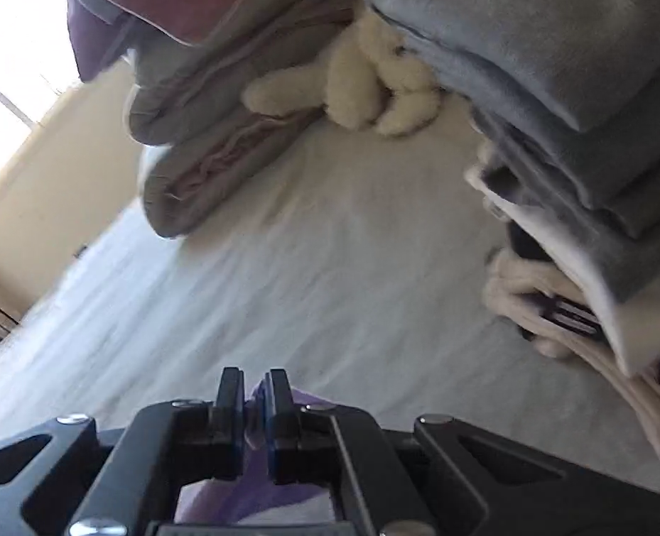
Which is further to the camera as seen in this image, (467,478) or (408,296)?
(408,296)

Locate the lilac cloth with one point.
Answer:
(249,491)

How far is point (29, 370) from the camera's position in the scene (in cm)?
105.4

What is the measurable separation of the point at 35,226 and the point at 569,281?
2.764 meters

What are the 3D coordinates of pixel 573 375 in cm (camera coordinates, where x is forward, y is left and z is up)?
(22.5, -11.5, -5.0)

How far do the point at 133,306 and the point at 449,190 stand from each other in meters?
0.566

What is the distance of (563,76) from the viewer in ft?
0.409

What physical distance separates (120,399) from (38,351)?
698mm

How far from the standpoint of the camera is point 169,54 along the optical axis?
0.639m

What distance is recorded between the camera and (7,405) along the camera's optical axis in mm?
979

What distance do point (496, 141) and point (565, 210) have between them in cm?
6.3

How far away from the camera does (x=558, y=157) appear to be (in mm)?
152

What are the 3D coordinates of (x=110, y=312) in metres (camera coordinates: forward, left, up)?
(0.872, 0.383, -0.080)

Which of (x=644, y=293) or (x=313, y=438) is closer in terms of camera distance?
(x=313, y=438)

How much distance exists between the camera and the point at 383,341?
13.63 inches

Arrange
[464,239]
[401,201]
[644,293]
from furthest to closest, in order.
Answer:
1. [401,201]
2. [464,239]
3. [644,293]

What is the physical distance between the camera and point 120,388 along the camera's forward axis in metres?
0.598

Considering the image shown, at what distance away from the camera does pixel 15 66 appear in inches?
87.15
